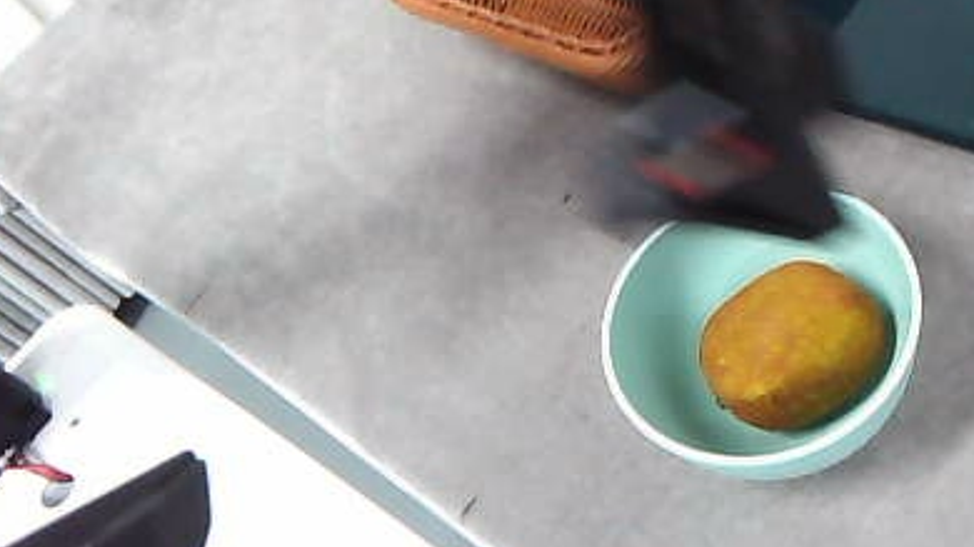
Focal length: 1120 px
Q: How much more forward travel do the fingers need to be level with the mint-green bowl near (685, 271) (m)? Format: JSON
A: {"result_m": 0.316}
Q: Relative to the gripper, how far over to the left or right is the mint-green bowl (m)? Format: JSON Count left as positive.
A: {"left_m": -0.025}
